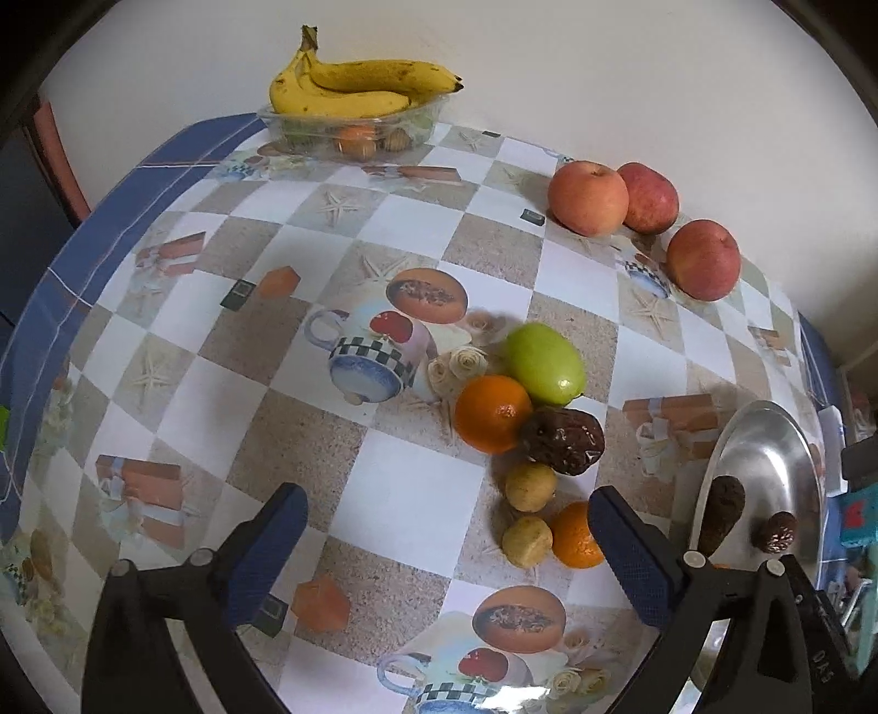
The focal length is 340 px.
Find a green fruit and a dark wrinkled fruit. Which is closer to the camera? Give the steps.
Green fruit: pixel (544, 363), depth ≈ 16.4 cm
Dark wrinkled fruit: pixel (563, 442), depth ≈ 14.1 cm
Depths: 14.1 < 16.4
Closer to the camera: dark wrinkled fruit
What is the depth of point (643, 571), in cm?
6.7
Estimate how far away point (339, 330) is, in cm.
19.5
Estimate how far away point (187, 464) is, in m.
0.151
